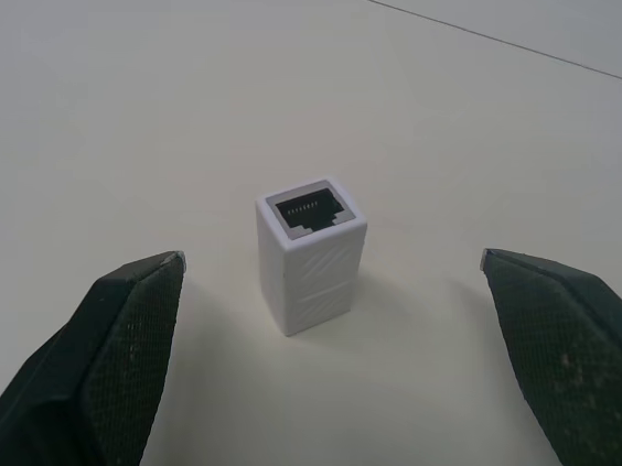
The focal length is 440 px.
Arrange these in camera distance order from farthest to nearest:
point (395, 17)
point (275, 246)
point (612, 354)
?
point (395, 17)
point (275, 246)
point (612, 354)

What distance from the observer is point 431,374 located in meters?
0.102

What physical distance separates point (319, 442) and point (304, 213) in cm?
4.9

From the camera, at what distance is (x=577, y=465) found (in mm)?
68

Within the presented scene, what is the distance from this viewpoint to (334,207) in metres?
0.098

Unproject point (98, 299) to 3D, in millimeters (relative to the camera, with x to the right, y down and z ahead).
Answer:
(-34, 10, 68)

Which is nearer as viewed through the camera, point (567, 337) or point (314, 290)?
point (567, 337)

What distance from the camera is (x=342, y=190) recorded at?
0.324 feet

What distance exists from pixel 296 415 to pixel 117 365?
4.5 centimetres

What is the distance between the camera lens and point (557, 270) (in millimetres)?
77

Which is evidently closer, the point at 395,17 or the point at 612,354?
the point at 612,354

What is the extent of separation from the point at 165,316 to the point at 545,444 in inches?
3.16

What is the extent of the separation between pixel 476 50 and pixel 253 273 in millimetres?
175

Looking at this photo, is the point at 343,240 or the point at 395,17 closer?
the point at 343,240

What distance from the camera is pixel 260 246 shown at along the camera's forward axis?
0.103 m

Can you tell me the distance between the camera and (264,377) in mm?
101

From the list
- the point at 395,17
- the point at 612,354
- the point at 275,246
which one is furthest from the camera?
the point at 395,17

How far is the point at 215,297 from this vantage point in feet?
0.374

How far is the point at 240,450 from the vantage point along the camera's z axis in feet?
0.292

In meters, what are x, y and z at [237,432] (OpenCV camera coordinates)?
(-0.015, 0.042, 0.092)

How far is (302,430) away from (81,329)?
52 mm

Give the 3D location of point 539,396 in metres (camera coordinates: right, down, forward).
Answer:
(0.040, 0.029, 0.077)
